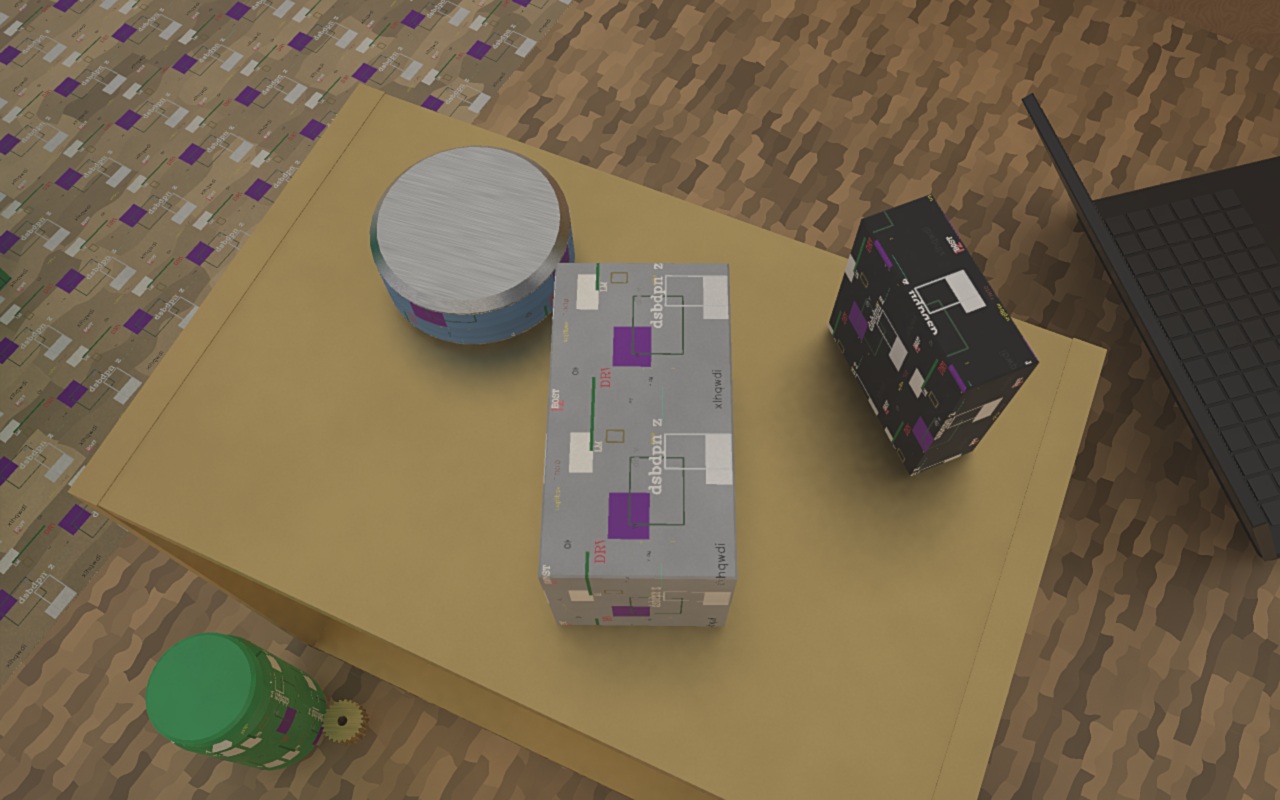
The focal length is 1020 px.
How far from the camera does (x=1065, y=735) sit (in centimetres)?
66.1

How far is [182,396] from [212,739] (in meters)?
0.215

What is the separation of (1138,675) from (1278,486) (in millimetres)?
174

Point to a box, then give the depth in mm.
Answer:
(640, 447), 346 mm

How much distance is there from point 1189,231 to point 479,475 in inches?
25.68

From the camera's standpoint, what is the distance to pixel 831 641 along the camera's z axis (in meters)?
0.388

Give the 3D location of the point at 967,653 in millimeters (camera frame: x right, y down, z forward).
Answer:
(124, 96, 386)

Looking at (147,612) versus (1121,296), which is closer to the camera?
(147,612)

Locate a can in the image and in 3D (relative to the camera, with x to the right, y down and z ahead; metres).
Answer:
(472,243), at (-0.070, -0.065, 0.424)

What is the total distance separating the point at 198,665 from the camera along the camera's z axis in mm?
559

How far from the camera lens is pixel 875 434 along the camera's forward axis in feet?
1.389

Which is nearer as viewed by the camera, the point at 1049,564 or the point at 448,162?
the point at 448,162

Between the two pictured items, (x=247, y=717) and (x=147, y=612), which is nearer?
(x=247, y=717)

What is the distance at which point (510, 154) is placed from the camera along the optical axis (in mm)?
443

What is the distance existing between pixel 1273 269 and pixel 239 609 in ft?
2.653

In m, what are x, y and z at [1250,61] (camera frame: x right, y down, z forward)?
(0.534, -0.296, 0.893)

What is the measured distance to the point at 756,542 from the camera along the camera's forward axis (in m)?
0.405

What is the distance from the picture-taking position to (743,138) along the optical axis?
0.866 m

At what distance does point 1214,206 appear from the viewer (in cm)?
81.5
